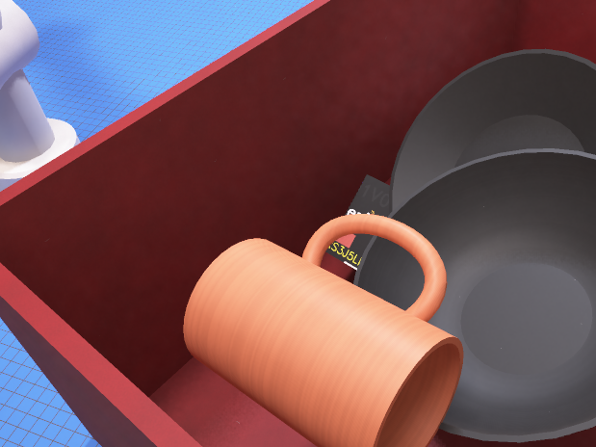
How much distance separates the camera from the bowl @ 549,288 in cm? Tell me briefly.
About 35.2 cm.

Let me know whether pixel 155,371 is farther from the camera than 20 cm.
Yep.

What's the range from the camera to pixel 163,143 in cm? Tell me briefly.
37.9 cm from the camera.

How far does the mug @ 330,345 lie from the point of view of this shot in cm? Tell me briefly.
Roughly 25.2 cm from the viewpoint.

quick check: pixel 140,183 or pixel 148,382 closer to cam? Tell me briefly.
Pixel 140,183, I think.

